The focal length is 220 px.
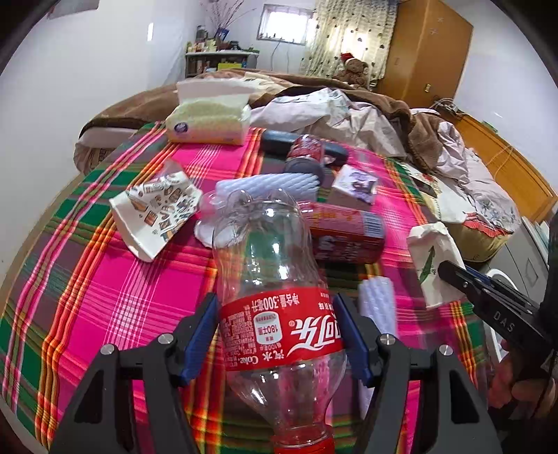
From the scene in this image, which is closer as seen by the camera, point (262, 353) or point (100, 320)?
point (262, 353)

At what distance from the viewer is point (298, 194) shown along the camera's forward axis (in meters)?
0.225

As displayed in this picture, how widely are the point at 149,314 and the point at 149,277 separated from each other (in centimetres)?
3.4

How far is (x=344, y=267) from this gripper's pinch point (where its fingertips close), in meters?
0.097

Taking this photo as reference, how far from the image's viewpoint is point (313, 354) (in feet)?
0.264

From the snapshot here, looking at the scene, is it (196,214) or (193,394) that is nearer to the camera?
(193,394)

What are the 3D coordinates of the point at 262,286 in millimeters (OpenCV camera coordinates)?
(-6, 20, 95)

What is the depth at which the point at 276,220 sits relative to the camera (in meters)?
0.115

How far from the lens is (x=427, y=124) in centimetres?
73.1

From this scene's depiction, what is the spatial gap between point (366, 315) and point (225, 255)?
0.111 m

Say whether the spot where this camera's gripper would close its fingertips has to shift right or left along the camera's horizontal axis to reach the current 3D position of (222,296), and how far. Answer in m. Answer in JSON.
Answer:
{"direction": "left", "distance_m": 0.026}

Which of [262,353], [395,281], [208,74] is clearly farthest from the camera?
[208,74]

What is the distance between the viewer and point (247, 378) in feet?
0.262

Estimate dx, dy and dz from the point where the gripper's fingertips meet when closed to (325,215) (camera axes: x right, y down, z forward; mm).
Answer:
(40, -55, 37)

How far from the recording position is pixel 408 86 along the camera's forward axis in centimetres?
123.4

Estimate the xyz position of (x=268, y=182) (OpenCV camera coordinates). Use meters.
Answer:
(-0.008, -0.060, 0.214)

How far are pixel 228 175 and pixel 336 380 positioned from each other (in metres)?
0.254

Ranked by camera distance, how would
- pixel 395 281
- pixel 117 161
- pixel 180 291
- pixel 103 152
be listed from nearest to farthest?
pixel 180 291 < pixel 395 281 < pixel 117 161 < pixel 103 152

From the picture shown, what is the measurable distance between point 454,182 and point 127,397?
1283 millimetres

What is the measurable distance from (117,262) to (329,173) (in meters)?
0.300

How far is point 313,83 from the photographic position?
113.5 centimetres

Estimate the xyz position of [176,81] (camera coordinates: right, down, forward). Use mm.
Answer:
(-990, -1593, 1537)

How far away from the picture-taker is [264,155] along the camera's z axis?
0.315 meters

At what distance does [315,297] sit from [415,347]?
0.143 meters

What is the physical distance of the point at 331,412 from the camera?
0.113 metres

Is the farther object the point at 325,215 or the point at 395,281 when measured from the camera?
the point at 395,281

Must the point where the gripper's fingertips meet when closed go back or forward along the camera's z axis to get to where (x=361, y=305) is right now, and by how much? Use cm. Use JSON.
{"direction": "forward", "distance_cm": 2.5}
